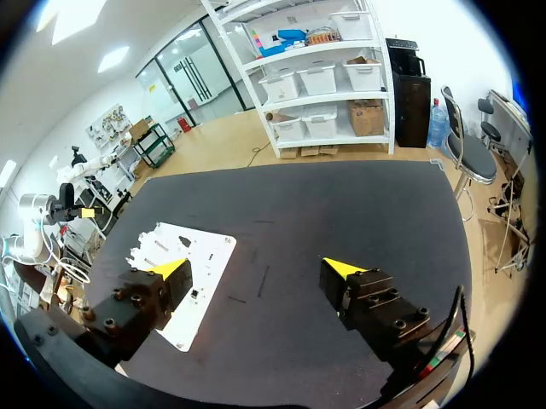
The surface at [216, 81] sits 2.84 meters from the camera.
Comparing the board at [209, 250] and the surface at [211, 176], the more distant object is the surface at [211, 176].
The segment joining the surface at [211, 176] and the surface at [140, 219] has a length of 0.34 meters.
The real-world distance between the board at [209, 250] and the surface at [379, 72] is approximately 1.43 meters.
The z-distance from the camera to the surface at [379, 72] is 0.82 meters.
Seen from the camera, the surface at [132, 153] lies at a depth of 3.06 meters.
The surface at [130, 149] sits 2.98 meters from the camera.
The depth of the surface at [195, 159] is 2.39 meters.
